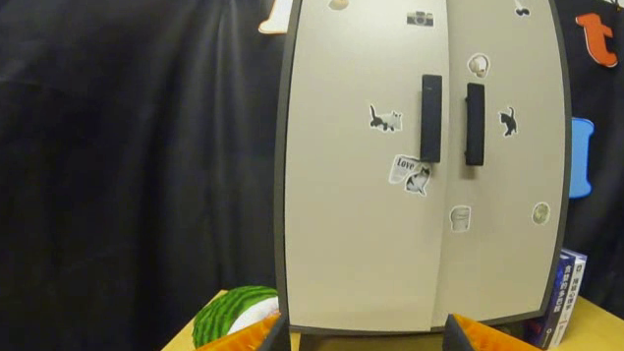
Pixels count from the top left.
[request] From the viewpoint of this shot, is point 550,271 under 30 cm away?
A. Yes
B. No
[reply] B.
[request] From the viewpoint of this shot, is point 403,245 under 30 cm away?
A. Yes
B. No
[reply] B.
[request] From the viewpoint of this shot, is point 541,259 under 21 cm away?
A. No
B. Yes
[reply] A.
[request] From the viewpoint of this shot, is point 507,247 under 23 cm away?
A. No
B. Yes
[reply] A.
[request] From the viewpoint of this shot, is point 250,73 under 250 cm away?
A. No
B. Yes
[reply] B.
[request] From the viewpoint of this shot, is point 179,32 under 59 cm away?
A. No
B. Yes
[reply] A.
